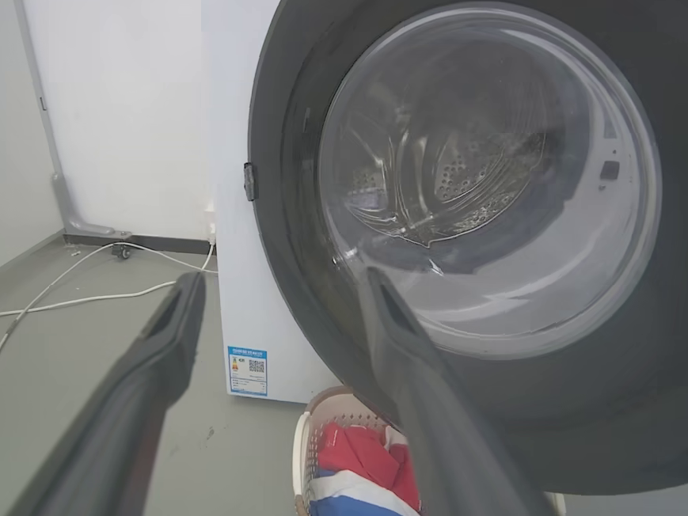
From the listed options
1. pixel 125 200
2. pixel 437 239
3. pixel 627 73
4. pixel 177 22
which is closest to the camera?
pixel 627 73

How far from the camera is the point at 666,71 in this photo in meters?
0.39

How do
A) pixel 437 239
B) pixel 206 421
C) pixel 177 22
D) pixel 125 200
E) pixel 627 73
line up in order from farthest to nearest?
pixel 125 200
pixel 177 22
pixel 206 421
pixel 437 239
pixel 627 73

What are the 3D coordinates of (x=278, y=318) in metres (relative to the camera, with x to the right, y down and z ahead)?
(-0.105, 0.096, 0.605)

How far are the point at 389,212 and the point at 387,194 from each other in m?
0.03

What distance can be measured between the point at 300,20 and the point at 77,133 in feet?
3.17

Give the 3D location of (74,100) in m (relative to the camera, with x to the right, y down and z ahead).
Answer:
(-0.749, -0.440, 0.979)

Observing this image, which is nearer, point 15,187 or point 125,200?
point 15,187

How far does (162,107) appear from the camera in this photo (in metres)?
0.99

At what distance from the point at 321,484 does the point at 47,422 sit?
0.53m

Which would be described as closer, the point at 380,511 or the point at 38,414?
the point at 380,511

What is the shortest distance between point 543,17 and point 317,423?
21.90 inches

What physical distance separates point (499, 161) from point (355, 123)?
0.20 m

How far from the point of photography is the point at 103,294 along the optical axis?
3.231 feet

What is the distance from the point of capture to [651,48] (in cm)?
38.6

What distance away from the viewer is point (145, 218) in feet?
3.80

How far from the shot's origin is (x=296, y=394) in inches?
26.95

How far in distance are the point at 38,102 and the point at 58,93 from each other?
6.4cm

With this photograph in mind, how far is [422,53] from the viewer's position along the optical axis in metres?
0.44

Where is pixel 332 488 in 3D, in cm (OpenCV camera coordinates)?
(-1.4, 28.6, 47.7)

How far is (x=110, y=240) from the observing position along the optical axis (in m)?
1.16

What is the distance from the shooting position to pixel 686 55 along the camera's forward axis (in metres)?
0.37

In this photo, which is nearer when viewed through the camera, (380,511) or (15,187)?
(380,511)
